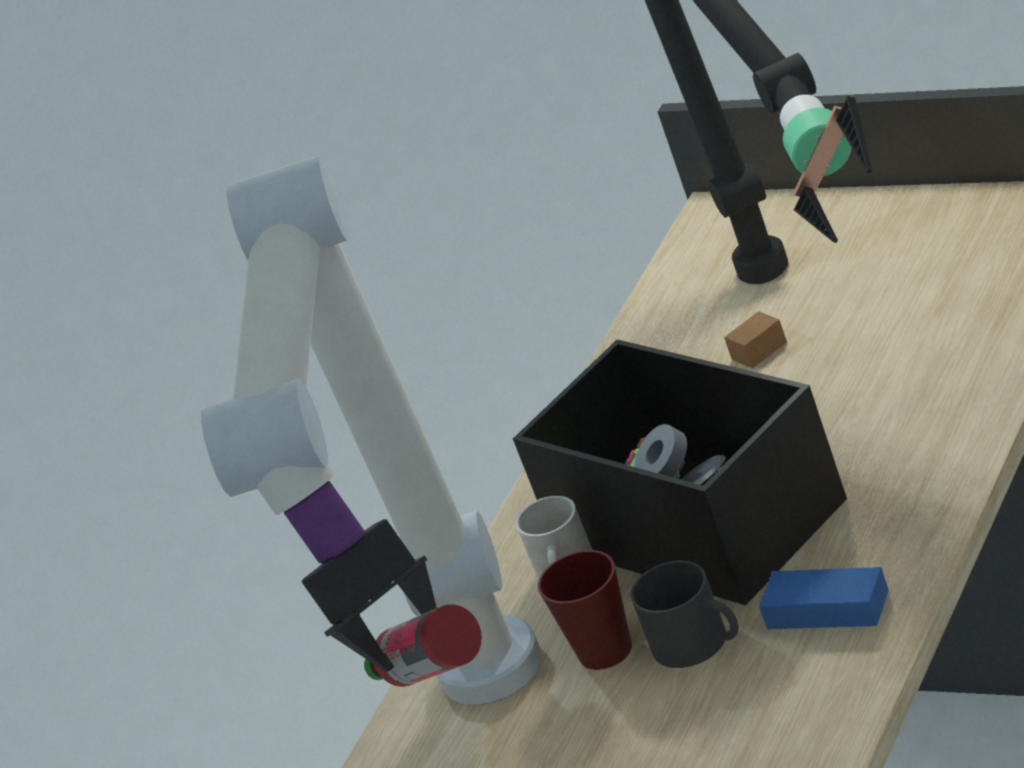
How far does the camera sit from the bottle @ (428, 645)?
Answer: ~3.17 metres
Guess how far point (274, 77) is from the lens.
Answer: ~7.25 metres
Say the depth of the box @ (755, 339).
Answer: ~4.06 metres
